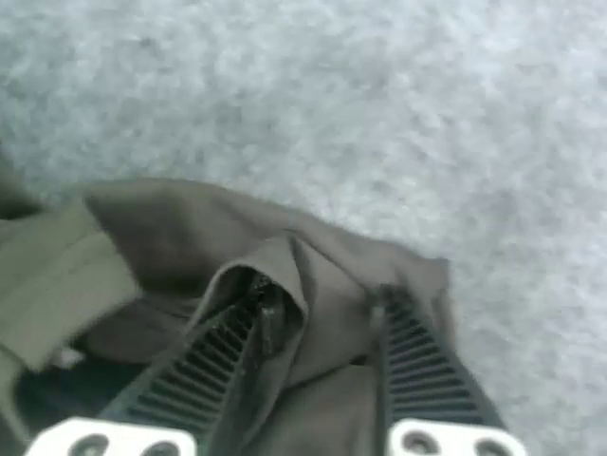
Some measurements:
I need to know which of the surface at (592, 229) and the surface at (156, 192) is farther from the camera. Answer: The surface at (592, 229).
Distance of the surface at (264, 104) from the lens? Answer: 13.2 cm.
Range to the surface at (243, 112)? Answer: 13.2 cm.
I'd like the distance from the camera to the surface at (491, 380). Answer: 14.5 cm.
Tell me the distance between the surface at (347, 225) and the surface at (592, 229). Answer: 8.5 cm.
How far is the surface at (347, 225) from me, looking through this camera? Answer: 13.6 cm.
